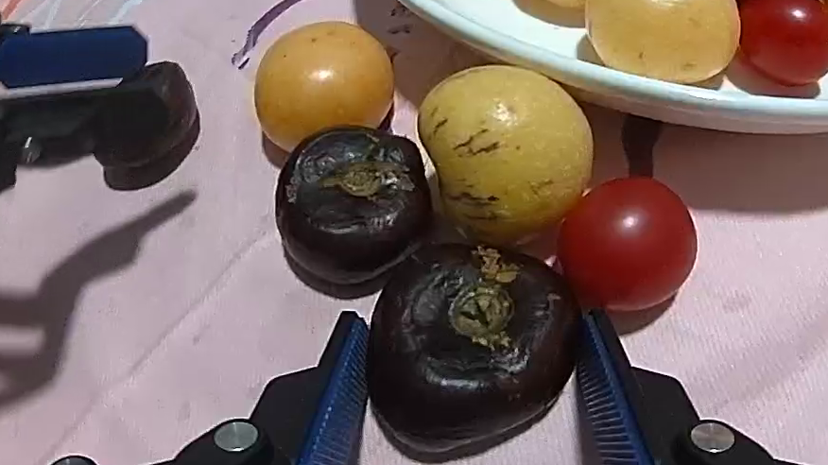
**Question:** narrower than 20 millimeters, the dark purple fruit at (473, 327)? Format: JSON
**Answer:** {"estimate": false}

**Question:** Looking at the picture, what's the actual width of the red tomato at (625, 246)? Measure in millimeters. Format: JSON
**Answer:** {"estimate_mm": 30}

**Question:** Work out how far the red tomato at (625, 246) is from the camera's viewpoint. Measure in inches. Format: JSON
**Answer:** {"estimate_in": 4.6}

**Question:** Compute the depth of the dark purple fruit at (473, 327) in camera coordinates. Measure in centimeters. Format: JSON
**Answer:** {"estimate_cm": 11.2}

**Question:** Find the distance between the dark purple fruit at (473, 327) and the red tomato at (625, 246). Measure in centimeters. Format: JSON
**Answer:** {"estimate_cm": 3.5}

